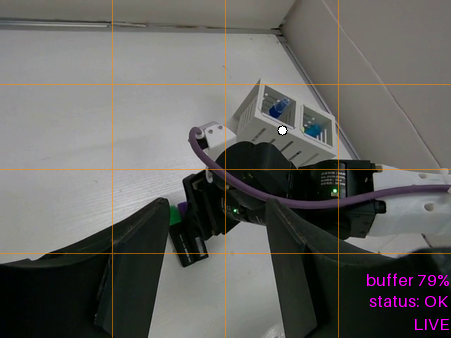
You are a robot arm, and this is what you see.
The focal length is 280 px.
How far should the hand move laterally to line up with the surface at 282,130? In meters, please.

0.108 m to the right

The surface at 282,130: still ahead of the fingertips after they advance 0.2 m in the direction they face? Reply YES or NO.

YES

